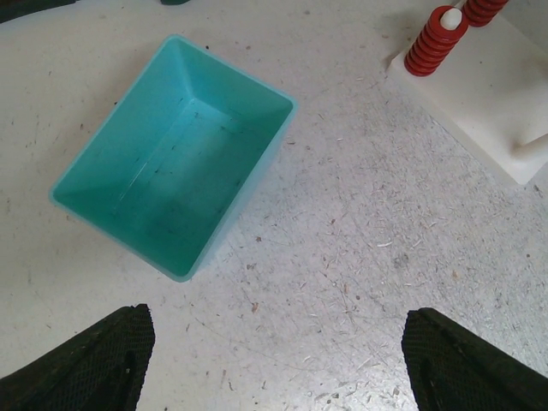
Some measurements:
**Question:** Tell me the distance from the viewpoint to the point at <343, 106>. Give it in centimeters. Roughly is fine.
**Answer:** It's about 31 cm away.

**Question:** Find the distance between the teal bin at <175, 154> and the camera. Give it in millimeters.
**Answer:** 290 mm or so.

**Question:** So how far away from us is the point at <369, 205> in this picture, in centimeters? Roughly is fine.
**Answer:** 29 cm or so.

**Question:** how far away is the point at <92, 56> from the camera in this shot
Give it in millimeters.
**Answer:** Looks like 309 mm.

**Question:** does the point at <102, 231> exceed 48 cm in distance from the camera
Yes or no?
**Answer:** no

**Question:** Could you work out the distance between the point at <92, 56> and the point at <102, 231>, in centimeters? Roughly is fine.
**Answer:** 20 cm or so.

